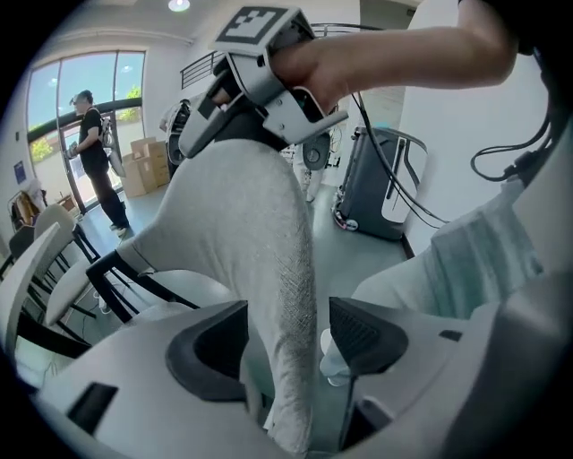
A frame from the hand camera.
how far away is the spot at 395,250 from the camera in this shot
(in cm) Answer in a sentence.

The distance from the camera to the spot at 395,250 is 116.1 centimetres.

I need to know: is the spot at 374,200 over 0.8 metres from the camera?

yes

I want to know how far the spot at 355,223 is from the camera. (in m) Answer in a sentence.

The distance between the lens and the spot at 355,223 is 1.312 metres.

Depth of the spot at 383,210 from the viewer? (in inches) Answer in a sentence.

Along the camera's viewing axis, the spot at 383,210 is 46.0 inches out.

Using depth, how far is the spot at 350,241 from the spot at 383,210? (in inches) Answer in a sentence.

The real-world distance between the spot at 350,241 and the spot at 383,210 is approximately 18.3 inches.

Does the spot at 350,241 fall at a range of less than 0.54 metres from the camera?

no

